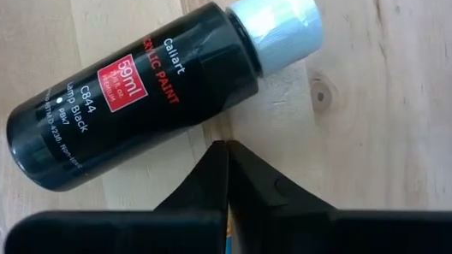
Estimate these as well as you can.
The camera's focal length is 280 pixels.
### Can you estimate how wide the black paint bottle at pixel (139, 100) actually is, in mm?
26 millimeters

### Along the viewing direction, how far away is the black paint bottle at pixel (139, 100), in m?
0.069 meters

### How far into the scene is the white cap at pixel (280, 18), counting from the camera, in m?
0.074 meters

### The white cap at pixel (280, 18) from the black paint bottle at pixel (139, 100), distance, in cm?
4.3 centimeters

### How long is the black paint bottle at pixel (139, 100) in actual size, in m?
0.089 meters

